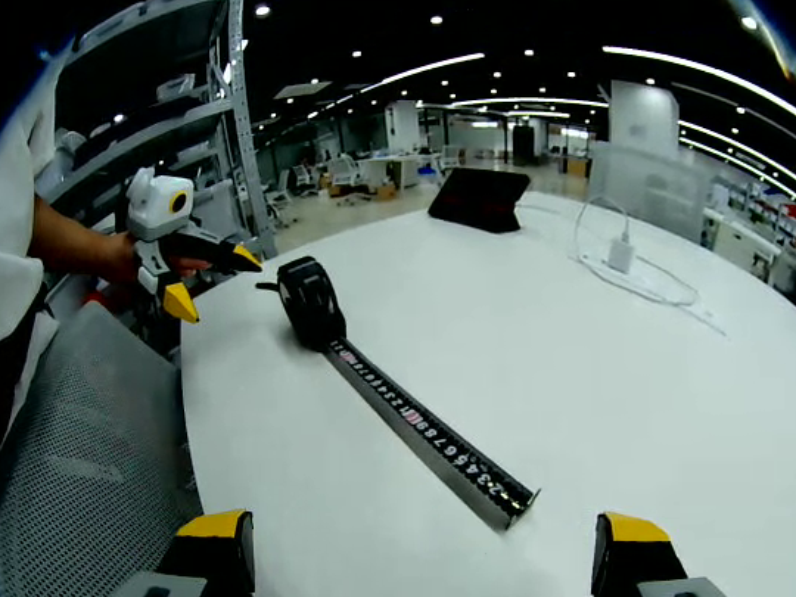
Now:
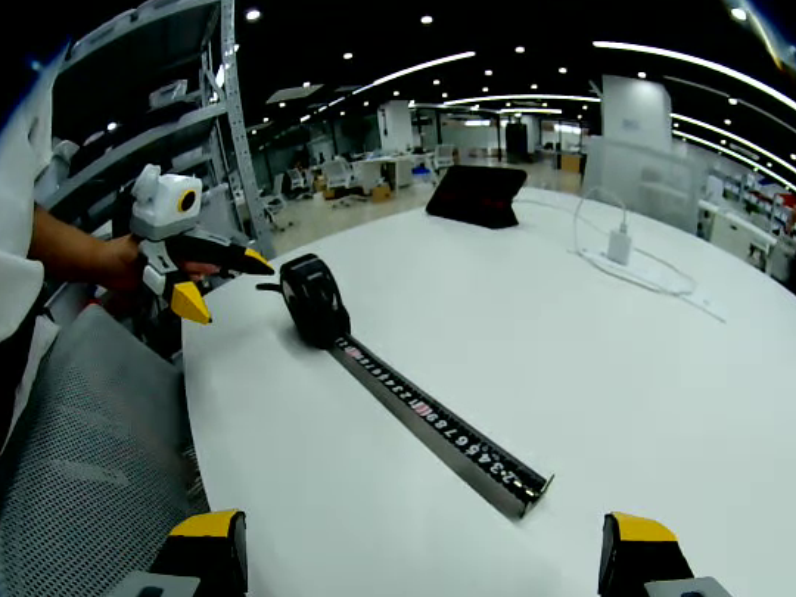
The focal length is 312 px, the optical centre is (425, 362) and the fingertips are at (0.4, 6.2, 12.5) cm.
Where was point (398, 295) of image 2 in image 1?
[395, 299]
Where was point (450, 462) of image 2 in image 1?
[438, 471]
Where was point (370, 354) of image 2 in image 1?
[364, 359]
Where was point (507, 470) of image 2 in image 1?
[494, 482]
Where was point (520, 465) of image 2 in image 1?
[507, 477]
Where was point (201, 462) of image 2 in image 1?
[194, 461]
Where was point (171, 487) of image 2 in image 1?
[166, 485]
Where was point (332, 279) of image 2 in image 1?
[329, 282]
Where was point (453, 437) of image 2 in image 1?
[442, 446]
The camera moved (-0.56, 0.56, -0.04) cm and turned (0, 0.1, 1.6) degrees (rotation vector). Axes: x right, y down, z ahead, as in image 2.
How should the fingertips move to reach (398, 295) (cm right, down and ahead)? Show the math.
In image 1: (395, 299)
Lens distortion: small
Without the rotation = (395, 299) rotated by (0, -0.1, -1.6) degrees = (393, 300)
Shift in x = 393 - 398 = -5 px, too small to triangulate
Estimated depth ≈ 34.1 cm
Right of the camera ≈ -3.0 cm
Down from the camera ≈ -7.5 cm
Offset = (right, down, depth) - fingertips = (-3.0, -7.5, 34.1) - (0.4, 6.2, 12.5) = (-3.4, -13.7, 21.6) cm
Between the fingers? no
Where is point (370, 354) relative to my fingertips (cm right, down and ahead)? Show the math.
In image 1: (364, 359)
Lens distortion: small
Without the rotation = (364, 359) rotated by (0, -0.1, -1.6) degrees = (363, 361)
Shift in x = 363 - 370 = -7 px, too small to triangulate
Estimated depth ≈ 26.5 cm
Right of the camera = (x - centre x) × depth / focal length = (370 - 425) × 26.5 / 312 = -4.7 cm
Down from the camera = (y - centre y) × depth / focal length = (354 - 362) × 26.5 / 312 = -0.7 cm
Offset = (right, down, depth) - fingertips = (-4.7, -0.7, 26.5) - (0.4, 6.2, 12.5) = (-5.1, -6.9, 14.0) cm
Between the fingers? no
